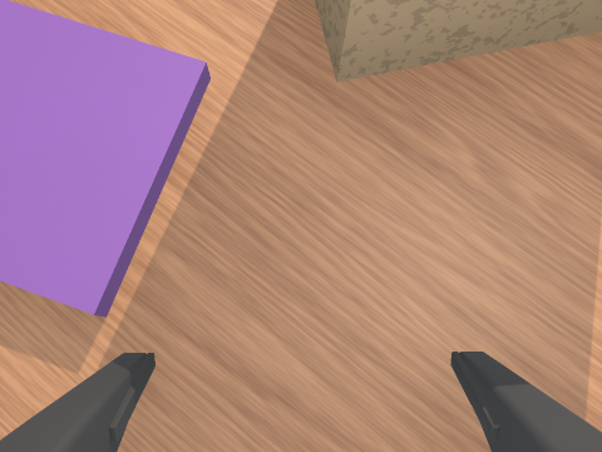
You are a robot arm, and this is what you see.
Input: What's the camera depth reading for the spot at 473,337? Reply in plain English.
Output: The spot at 473,337 is at a depth of 13.2 cm.
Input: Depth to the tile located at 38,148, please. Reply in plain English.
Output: The scene depth at the tile located at 38,148 is 13.3 cm.
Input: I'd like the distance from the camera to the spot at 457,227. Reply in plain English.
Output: The image puts the spot at 457,227 at a depth of 14.0 cm.
